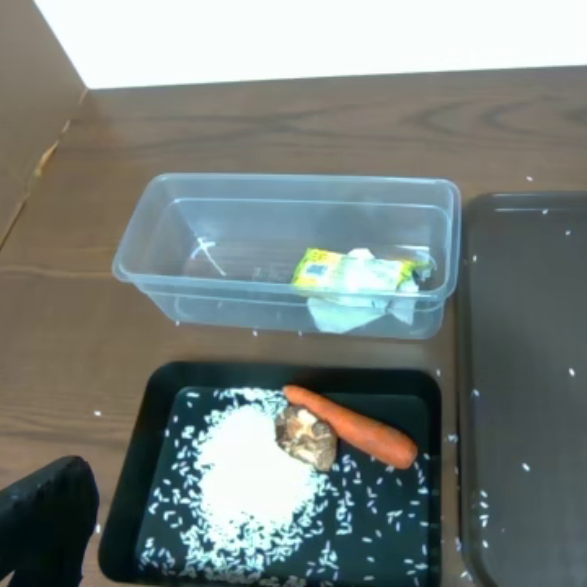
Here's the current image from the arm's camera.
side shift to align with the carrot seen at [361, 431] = Right by 1.1 cm
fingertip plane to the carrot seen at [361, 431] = 28.8 cm
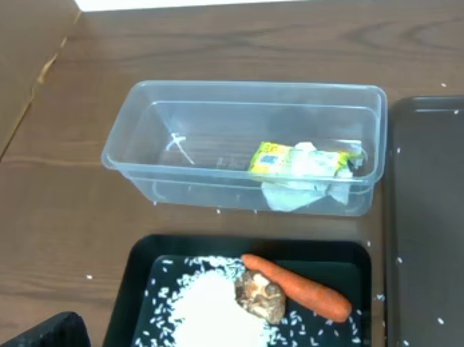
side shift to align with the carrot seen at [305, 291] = Right by 1.1 cm
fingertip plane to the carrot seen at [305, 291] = 28.8 cm
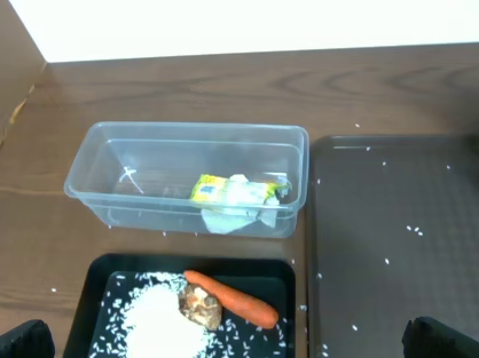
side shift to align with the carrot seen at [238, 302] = Right by 1.1 cm
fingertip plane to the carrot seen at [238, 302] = 28.8 cm
